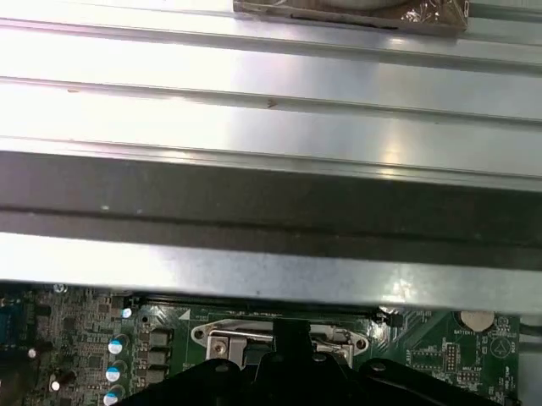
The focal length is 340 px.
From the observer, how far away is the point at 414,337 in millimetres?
197

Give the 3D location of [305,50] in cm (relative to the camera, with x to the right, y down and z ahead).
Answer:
(2.5, -10.7, 22.9)

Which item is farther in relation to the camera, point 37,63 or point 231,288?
point 37,63

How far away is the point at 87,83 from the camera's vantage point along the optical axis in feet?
0.735

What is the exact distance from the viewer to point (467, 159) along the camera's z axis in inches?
9.09

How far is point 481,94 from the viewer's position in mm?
229

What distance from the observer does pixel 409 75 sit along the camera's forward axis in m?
0.229

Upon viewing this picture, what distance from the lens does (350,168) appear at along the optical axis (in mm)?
230

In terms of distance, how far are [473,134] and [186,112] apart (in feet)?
0.650

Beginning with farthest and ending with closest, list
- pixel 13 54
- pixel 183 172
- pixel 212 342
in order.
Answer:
pixel 13 54, pixel 212 342, pixel 183 172

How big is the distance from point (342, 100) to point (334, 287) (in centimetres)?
20.2

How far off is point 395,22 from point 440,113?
0.068 m

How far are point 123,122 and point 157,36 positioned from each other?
6.3 centimetres

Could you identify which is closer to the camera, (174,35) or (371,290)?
(371,290)

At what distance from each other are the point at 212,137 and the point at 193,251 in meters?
0.188

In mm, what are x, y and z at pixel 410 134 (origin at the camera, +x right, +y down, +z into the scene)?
(97, -50, 230)

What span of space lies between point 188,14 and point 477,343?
0.921 feet

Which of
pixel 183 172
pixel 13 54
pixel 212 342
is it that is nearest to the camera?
pixel 183 172

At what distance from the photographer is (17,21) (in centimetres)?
22.3

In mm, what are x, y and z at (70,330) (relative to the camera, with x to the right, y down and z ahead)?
(-114, 71, 191)

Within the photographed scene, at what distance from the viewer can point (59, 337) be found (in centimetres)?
19.0

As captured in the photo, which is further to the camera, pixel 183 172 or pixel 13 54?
pixel 13 54

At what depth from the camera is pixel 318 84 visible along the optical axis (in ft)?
0.749
